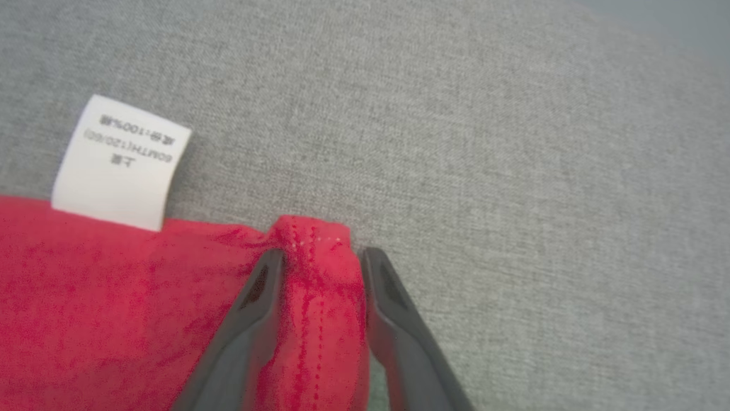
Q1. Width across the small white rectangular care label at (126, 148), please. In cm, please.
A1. 2.4

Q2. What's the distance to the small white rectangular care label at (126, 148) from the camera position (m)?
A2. 0.083

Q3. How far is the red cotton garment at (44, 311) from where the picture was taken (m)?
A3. 0.087

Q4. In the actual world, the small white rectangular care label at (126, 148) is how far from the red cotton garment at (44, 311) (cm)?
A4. 4.7

